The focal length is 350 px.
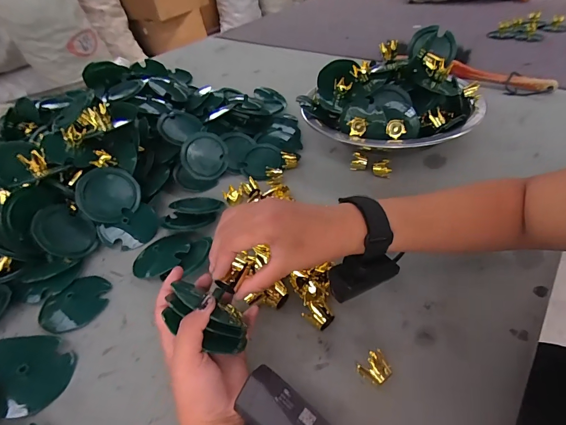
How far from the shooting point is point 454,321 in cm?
35.2

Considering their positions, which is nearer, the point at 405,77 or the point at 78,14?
the point at 405,77

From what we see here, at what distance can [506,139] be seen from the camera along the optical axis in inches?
23.04

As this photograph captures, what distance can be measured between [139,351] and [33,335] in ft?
0.395

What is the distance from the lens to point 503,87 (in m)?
0.698

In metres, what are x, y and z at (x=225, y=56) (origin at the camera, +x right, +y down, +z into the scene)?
(-0.164, -0.455, 1.041)

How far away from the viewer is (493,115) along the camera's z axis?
63.9 centimetres

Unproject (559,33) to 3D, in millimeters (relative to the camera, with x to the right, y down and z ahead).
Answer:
(743, -481, 874)

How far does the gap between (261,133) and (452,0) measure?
1.105 meters

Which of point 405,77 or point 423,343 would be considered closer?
point 423,343

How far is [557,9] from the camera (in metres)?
1.239

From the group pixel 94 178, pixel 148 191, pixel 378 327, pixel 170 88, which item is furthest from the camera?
pixel 170 88

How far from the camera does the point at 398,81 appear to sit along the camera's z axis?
53.5cm

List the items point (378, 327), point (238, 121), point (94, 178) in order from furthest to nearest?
point (238, 121), point (94, 178), point (378, 327)

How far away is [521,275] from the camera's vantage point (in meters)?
0.380

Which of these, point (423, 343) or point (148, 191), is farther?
point (148, 191)

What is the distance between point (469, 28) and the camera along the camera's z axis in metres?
1.192

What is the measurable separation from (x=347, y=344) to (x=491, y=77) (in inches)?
26.18

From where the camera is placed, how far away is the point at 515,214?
12.66 inches

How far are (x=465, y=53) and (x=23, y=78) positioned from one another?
2.336 meters

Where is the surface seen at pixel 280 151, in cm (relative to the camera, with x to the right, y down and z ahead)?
(-0.2, -10.5, 60.1)

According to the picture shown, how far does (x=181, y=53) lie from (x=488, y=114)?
79.9cm

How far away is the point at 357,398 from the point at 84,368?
0.900 feet
